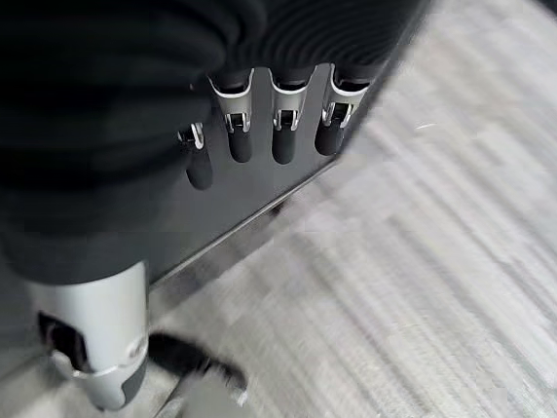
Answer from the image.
Question: nearer the camera? the surface at (422, 19) or the surface at (450, 375)
Answer in a sentence.
Answer: Between the surface at (422, 19) and the surface at (450, 375), the lens is nearest to the surface at (422, 19).

Question: nearer the camera? the surface at (502, 167) or the surface at (198, 285)
Answer in a sentence.
Answer: Between the surface at (502, 167) and the surface at (198, 285), the lens is nearest to the surface at (198, 285).

Question: For this image, determine the depth of the surface at (360, 368). Answer in a sentence.
Answer: The distance between the lens and the surface at (360, 368) is 22.0 inches.

Question: Say the depth of the surface at (287, 223). Answer in a sentence.
Answer: Along the camera's viewing axis, the surface at (287, 223) is 25.4 inches out.

Question: Estimate the true distance between the surface at (502, 167) and the surface at (462, 347). Answer in a sentence.
Answer: The real-world distance between the surface at (502, 167) and the surface at (462, 347) is approximately 17.3 inches.

Question: Is the surface at (462, 347) out past 16 inches from the camera?
Answer: Yes.

